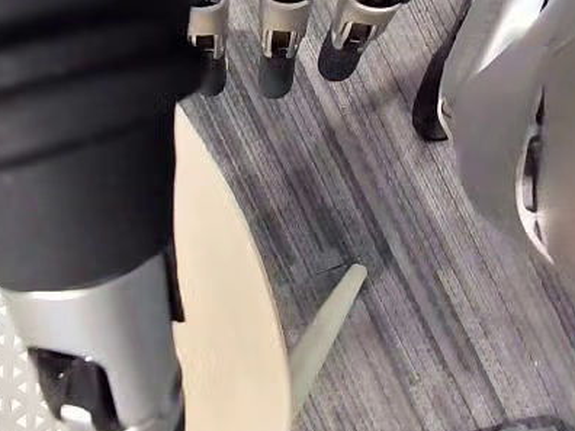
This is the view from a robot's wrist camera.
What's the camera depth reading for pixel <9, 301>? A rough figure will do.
Roughly 5 centimeters from the viewpoint.
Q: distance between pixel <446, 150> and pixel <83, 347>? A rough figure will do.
Around 56 centimeters.
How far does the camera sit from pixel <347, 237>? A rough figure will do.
Close to 60 centimeters.
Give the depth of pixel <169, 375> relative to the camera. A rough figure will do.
Somewhere near 7 centimeters.
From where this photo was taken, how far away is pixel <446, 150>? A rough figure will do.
The camera is 56 centimeters from pixel <446, 150>.
